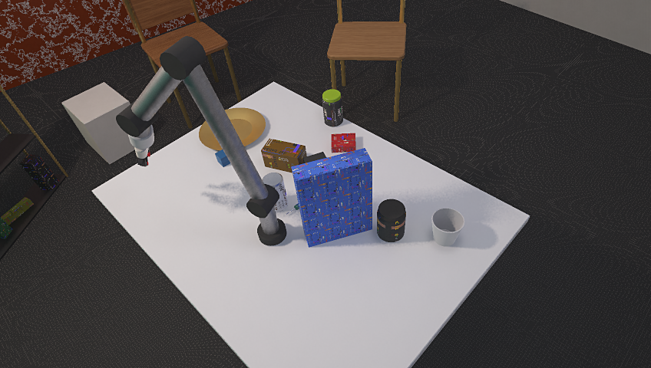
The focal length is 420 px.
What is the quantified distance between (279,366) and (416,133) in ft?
6.021

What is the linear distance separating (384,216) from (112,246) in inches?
63.30

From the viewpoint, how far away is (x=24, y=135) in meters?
2.311

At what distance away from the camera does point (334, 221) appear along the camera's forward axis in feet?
3.930

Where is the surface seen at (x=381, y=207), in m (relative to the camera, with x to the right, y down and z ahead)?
(0.158, 0.066, 1.189)

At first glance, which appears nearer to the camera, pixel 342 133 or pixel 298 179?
pixel 298 179

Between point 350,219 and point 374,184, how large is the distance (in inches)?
9.29

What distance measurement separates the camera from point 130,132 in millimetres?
1017

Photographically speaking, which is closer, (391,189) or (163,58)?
(163,58)

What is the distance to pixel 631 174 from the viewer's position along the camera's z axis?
2195 millimetres

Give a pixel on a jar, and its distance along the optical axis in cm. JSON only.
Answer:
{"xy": [332, 107], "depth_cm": 155.6}

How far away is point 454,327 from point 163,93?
1.417 m

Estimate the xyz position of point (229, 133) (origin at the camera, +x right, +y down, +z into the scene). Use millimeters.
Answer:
(-232, -121, 1008)

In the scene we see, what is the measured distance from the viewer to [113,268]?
2050 mm

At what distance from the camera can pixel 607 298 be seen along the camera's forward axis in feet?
5.726

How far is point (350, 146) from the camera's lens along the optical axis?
1.503 m

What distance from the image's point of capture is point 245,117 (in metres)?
1.704

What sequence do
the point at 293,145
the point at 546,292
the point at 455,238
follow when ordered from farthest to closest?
1. the point at 546,292
2. the point at 293,145
3. the point at 455,238

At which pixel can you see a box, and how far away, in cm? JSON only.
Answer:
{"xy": [335, 196], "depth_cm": 112.2}
